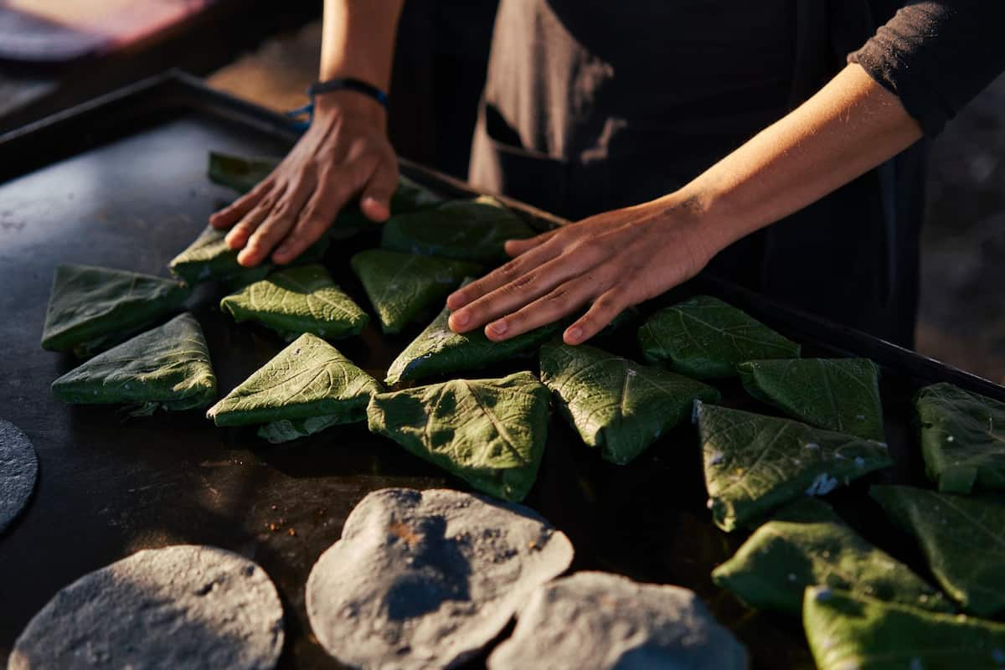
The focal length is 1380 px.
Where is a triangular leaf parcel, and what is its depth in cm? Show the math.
Position in the image: (816, 564)
Endpoints: (715, 569), (949, 603)
Span in pixels = √((949 - 715)² + (603 - 569)²) = 236 px
True span ≈ 14.0 cm
Depth = focal length · true span / span in pixels = 1380 · 14.0 / 236 = 81.9 cm
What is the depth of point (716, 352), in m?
0.967
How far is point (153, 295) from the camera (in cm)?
103.4
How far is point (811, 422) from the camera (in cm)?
92.3
